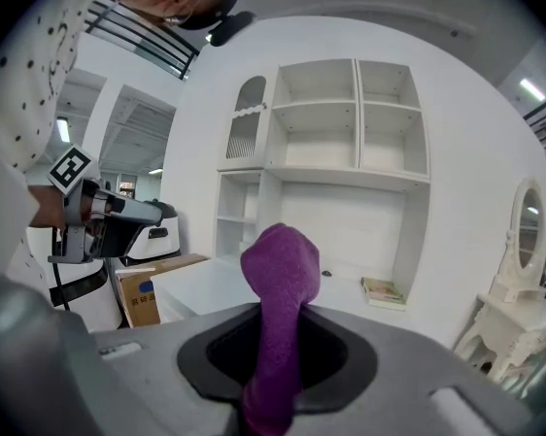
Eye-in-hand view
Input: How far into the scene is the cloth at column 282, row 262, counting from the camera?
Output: 99 mm
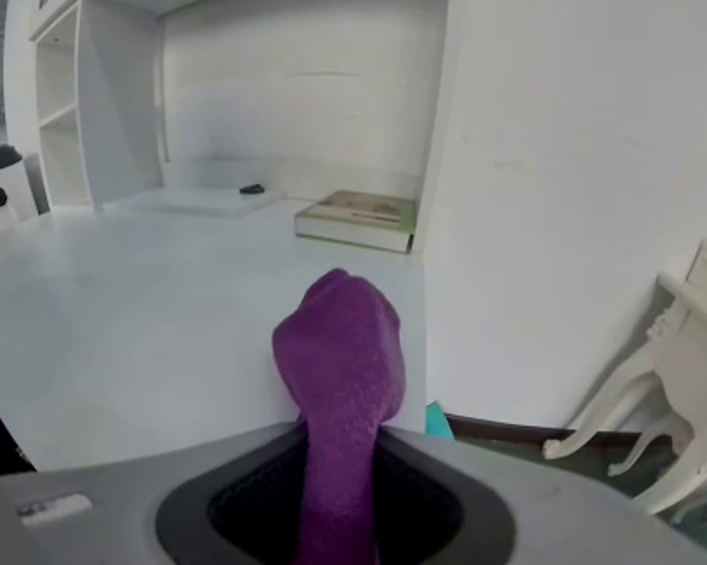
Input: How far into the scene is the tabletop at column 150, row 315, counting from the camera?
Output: 180 mm
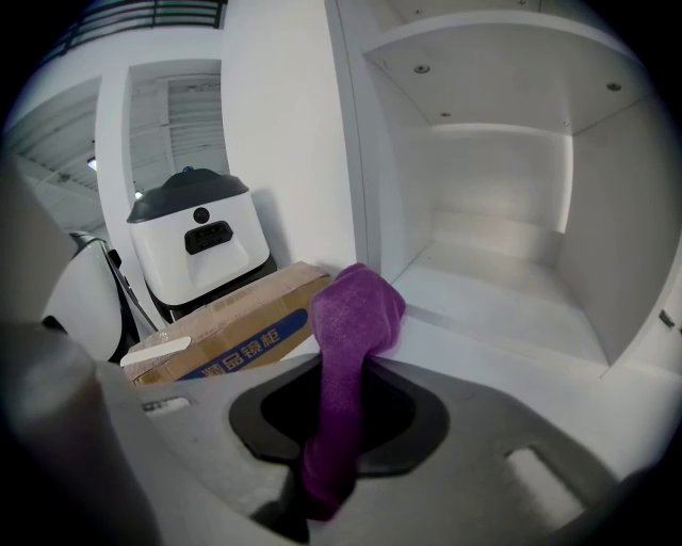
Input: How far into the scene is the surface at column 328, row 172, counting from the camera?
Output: 428 mm
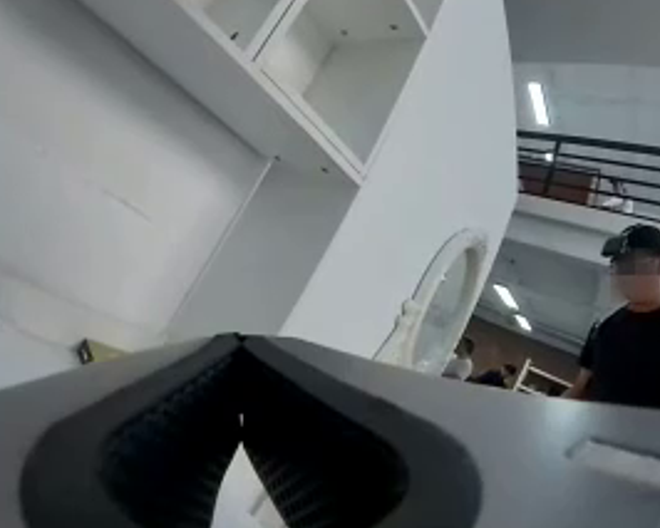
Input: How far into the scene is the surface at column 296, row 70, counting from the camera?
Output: 708 mm
